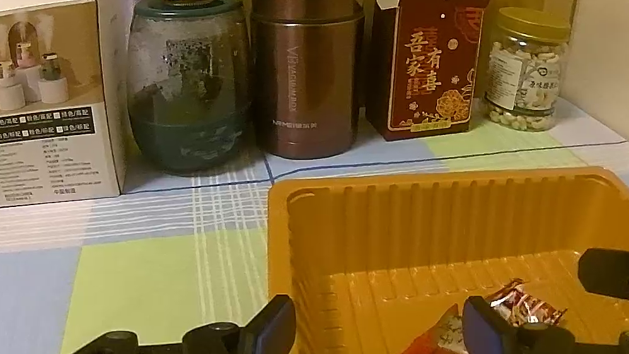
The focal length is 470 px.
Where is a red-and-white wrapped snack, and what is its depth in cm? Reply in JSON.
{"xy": [522, 303], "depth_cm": 29.3}
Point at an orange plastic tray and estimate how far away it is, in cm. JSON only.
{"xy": [456, 185], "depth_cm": 32.7}
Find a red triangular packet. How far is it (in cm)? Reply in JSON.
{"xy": [437, 347], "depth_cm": 24.9}
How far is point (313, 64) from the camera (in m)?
0.424
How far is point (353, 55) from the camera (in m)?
0.447
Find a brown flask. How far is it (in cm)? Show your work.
Pixel: (307, 57)
Edge pixels: (253, 57), (361, 57)
Size in the image = 361 - 253 = 108 px
Real size ≈ 10.5 cm
Distance = focal length * real size / size in the image = 470 * 10.5 / 108 = 45.7 cm
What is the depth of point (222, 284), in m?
0.309
